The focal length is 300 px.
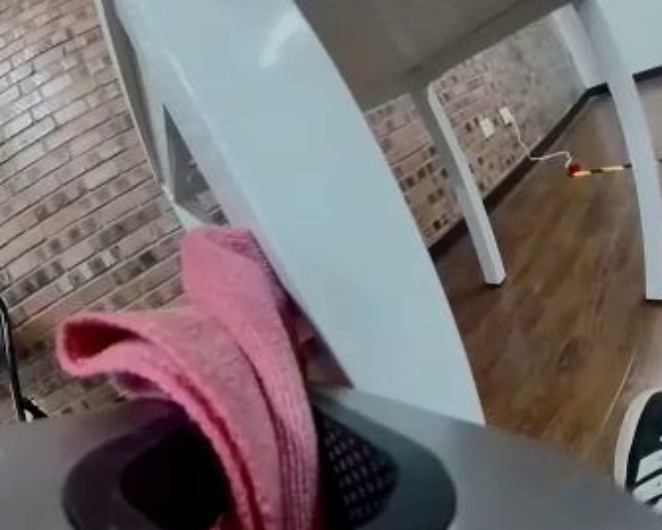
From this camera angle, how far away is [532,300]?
838mm

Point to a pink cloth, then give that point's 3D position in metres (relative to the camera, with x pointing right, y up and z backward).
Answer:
[247,373], at (-0.023, -0.031, -0.081)

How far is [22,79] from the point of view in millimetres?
532

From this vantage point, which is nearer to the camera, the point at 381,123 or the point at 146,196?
the point at 146,196

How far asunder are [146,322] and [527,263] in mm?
1195

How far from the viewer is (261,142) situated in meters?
0.090

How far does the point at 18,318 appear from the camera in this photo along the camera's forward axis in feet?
2.032

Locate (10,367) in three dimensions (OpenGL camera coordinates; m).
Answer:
(-0.702, -0.262, -0.423)

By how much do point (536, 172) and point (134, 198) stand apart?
6.882 feet

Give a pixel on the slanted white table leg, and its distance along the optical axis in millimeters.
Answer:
(302, 194), 105 millimeters

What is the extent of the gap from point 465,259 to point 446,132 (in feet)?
1.954

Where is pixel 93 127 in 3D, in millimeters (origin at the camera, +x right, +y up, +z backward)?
(-732, 430, -681)

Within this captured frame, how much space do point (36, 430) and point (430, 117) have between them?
3.207ft

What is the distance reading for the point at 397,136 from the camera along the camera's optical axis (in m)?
1.204

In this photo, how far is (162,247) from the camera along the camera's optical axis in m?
0.826

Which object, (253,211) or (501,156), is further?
(501,156)

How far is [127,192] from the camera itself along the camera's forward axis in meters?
0.758

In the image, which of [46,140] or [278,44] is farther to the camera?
[46,140]

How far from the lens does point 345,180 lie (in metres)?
0.109
